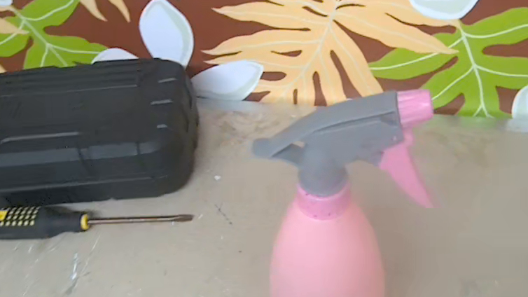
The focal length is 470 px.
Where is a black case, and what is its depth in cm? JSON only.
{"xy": [83, 134], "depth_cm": 43.1}
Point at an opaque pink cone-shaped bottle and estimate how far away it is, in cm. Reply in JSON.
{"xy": [325, 277], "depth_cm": 28.1}
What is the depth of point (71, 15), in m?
0.547
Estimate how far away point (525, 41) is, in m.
0.453
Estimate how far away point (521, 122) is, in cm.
49.8
